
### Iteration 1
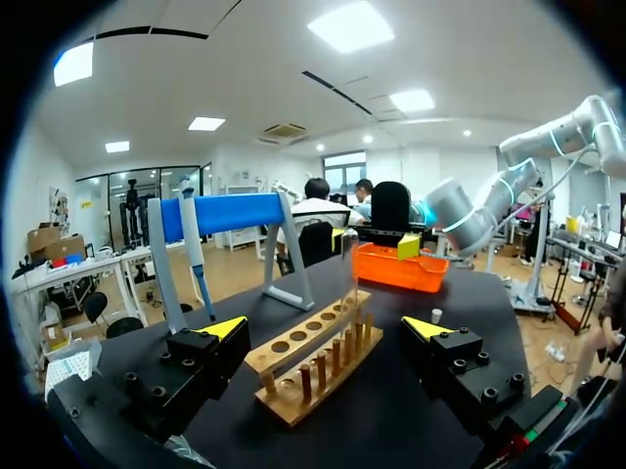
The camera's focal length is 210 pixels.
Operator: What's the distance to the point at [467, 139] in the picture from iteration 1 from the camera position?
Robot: 3.41 m
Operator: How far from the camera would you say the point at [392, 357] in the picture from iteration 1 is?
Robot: 0.29 m

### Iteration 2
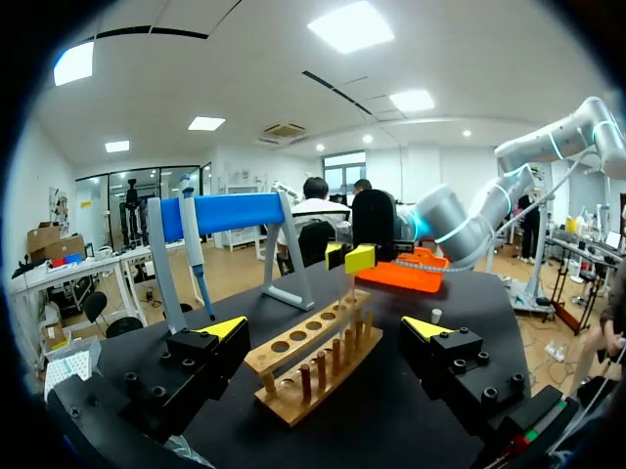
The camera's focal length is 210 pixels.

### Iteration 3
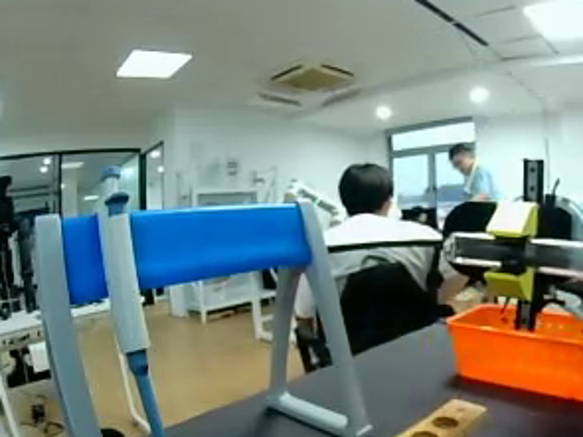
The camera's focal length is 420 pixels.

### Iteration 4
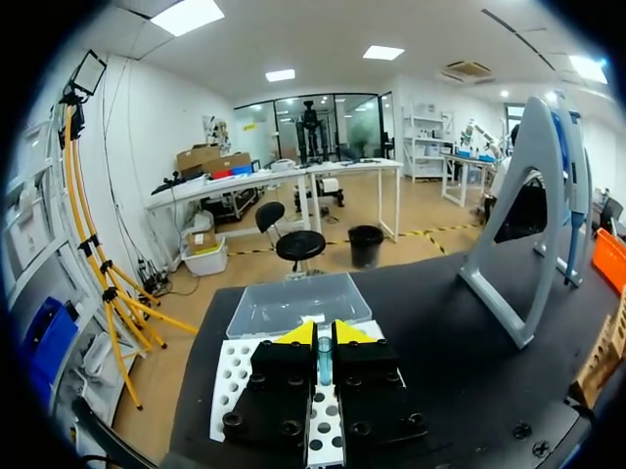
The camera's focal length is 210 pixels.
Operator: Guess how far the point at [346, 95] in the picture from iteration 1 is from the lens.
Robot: 2.52 m
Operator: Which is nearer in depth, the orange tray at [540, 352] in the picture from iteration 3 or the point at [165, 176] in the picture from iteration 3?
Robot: The orange tray at [540, 352] in the picture from iteration 3

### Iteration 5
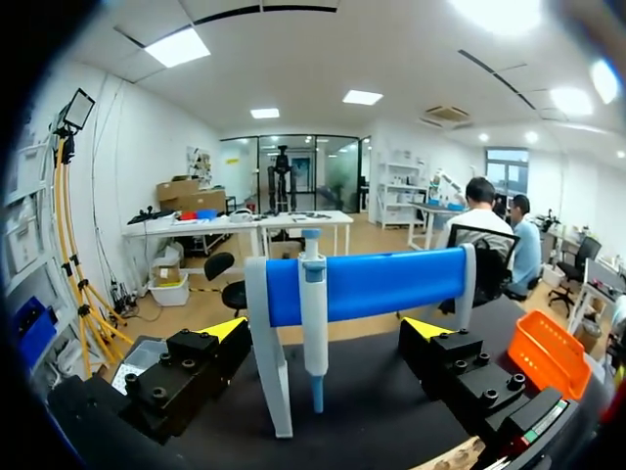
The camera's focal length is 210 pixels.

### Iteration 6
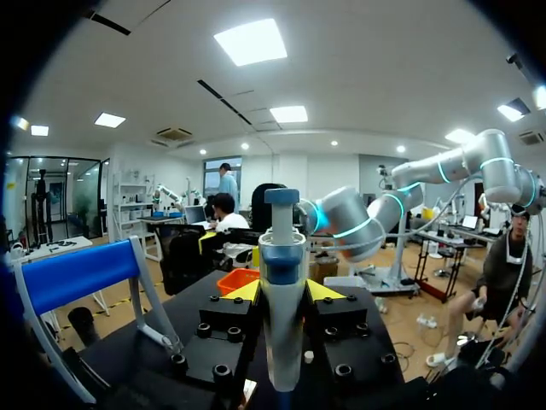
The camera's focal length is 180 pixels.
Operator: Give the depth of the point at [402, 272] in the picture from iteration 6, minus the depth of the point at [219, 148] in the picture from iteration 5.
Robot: -2.78 m
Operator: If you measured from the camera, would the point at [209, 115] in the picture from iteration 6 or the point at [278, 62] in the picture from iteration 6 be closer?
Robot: The point at [278, 62] in the picture from iteration 6
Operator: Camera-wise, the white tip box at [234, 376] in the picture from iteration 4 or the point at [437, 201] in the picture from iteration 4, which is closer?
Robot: The white tip box at [234, 376] in the picture from iteration 4
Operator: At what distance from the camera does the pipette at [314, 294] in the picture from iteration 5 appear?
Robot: 0.17 m
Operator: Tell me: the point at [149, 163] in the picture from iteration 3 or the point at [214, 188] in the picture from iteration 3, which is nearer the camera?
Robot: The point at [214, 188] in the picture from iteration 3
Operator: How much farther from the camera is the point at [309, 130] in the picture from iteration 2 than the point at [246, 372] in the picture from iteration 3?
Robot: 1.21 m
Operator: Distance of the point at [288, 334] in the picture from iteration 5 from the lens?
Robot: 1.45 m
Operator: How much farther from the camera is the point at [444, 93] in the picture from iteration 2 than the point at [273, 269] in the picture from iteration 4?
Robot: 0.31 m
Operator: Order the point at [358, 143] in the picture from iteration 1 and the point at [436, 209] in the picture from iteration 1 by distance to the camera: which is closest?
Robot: The point at [436, 209] in the picture from iteration 1
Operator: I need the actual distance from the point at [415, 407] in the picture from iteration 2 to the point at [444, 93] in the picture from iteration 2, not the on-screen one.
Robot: 3.43 m
